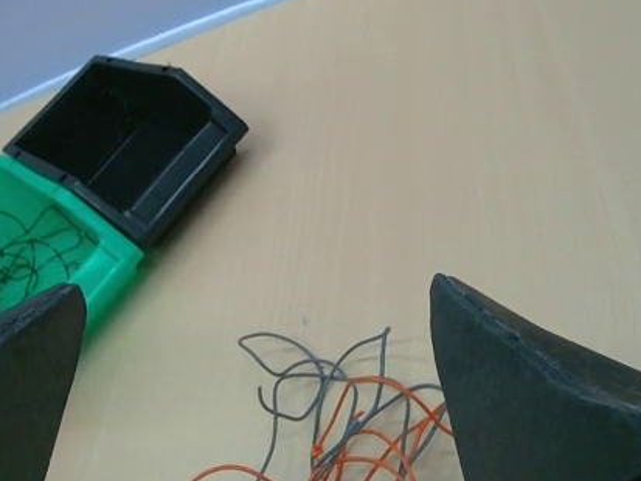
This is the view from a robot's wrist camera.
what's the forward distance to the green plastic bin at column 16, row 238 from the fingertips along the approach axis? 24.3 cm
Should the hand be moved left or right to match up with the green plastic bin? left
